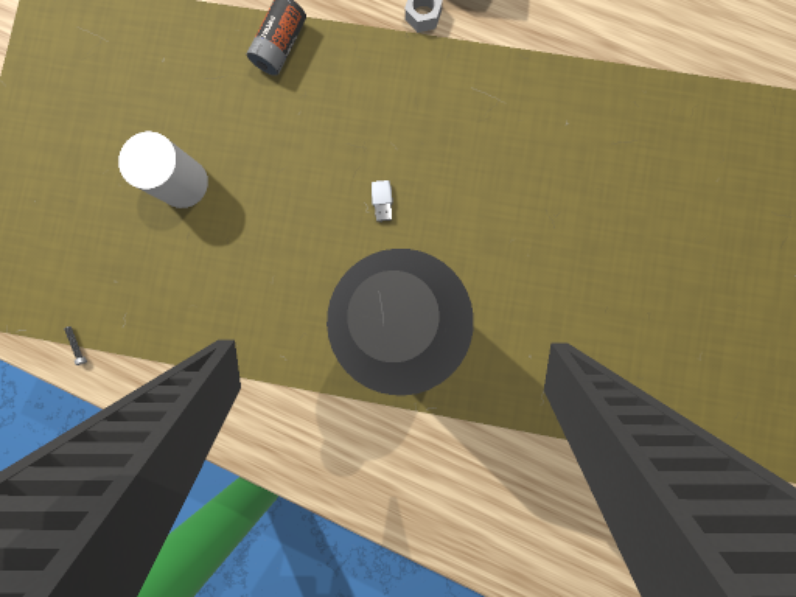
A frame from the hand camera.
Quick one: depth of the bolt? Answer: 360 mm
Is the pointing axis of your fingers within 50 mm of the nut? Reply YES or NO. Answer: NO
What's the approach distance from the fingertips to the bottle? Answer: 40 mm
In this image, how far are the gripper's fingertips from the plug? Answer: 259 mm
